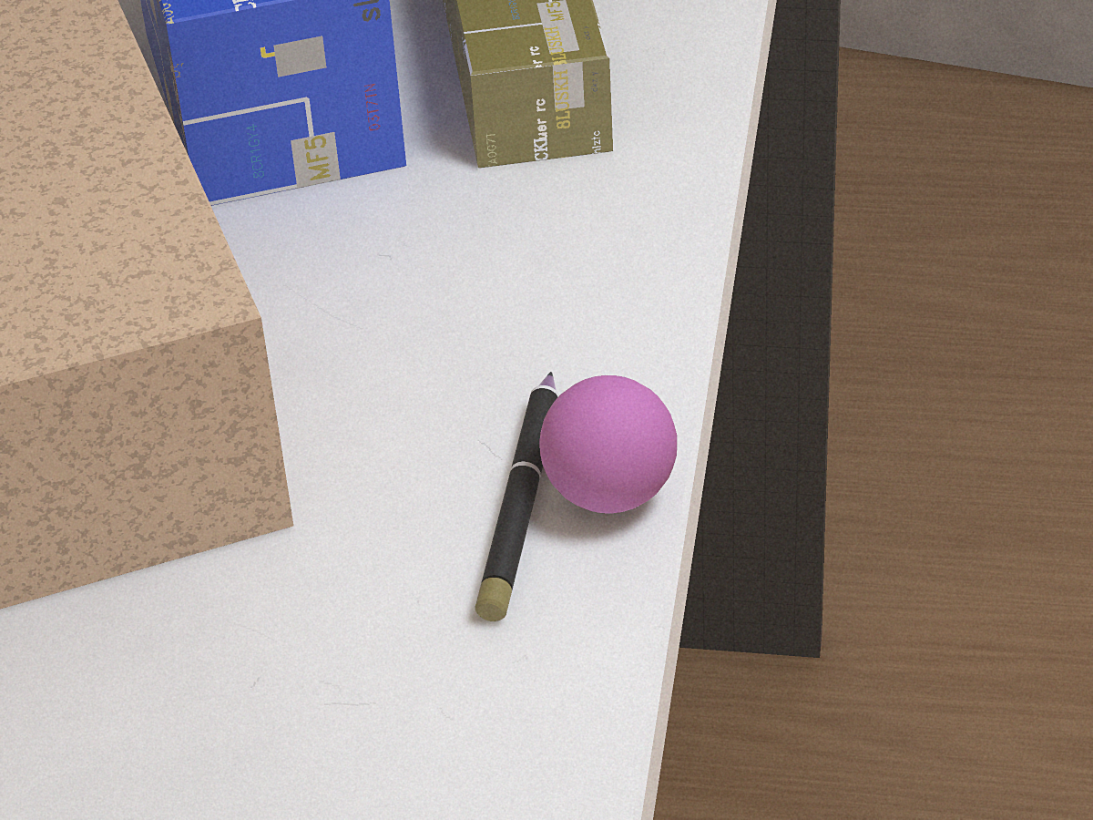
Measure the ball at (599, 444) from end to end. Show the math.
Real span ≈ 3.9 cm
Endpoints: (539, 444), (677, 444)
Span in the image = 677 - 539 = 138 px
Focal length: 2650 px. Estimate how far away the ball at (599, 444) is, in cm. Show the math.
Depth = focal length × real span / span in the image = 2650 × 3.9 / 138 = 74.9 cm
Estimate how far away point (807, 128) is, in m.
1.400
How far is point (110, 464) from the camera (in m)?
0.736
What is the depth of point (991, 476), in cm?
178.4
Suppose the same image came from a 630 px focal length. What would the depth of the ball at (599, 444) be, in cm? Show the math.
Depth = focal length × real span / span in the image = 630 × 3.9 / 138 = 17.8 cm
